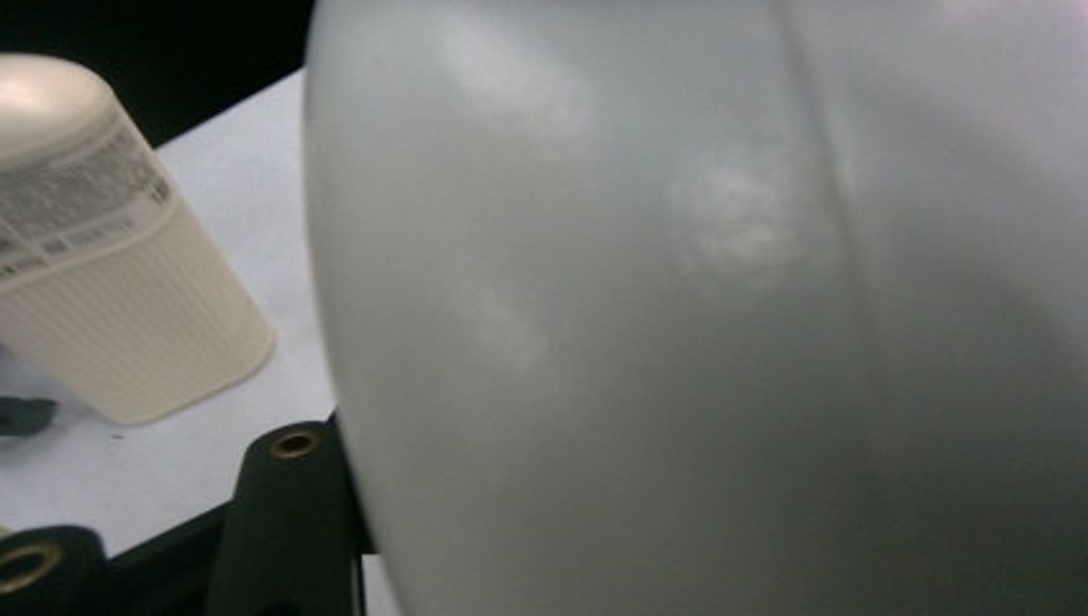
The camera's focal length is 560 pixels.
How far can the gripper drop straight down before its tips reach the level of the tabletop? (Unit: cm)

18.5

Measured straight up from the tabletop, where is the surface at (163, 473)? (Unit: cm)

0.0

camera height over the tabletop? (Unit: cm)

27.7

